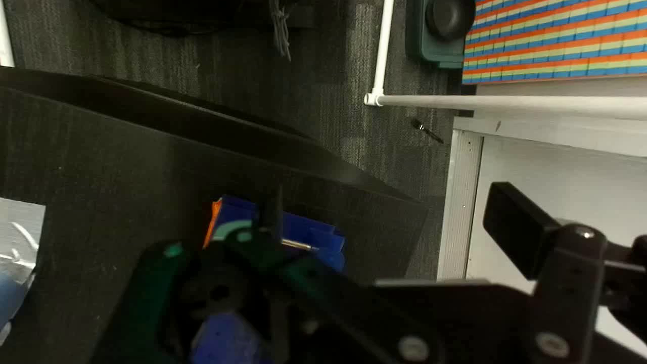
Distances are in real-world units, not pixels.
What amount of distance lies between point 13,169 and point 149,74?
0.95 m

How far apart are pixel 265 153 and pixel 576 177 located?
1151 millimetres

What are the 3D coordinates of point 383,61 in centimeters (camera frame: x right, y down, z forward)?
(20.1, -40.9, 130.3)

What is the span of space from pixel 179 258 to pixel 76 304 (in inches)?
12.57

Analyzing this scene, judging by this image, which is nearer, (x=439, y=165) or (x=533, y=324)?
(x=533, y=324)

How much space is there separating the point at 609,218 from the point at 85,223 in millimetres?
1296

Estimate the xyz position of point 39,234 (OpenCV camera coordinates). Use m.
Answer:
(-0.251, 0.049, 0.322)

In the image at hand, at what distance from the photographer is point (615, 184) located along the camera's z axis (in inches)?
41.80

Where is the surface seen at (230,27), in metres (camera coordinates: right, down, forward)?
(-0.310, -0.482, 1.184)

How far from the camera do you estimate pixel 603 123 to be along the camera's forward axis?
0.98 meters

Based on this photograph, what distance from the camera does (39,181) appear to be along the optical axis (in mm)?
314

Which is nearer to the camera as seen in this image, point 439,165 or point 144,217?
point 144,217

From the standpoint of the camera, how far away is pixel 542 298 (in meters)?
0.08

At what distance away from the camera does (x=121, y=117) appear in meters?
0.34

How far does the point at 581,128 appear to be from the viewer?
1.03 metres

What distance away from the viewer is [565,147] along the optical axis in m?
1.09

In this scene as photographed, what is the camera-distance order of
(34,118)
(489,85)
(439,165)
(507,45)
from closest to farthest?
1. (34,118)
2. (507,45)
3. (489,85)
4. (439,165)

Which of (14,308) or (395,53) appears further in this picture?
(395,53)

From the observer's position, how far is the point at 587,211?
1.15m

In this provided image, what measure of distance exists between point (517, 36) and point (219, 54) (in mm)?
919

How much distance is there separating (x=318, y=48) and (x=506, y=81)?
0.61m

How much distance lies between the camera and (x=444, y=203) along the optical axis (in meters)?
1.54

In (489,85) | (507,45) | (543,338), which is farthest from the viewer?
(489,85)
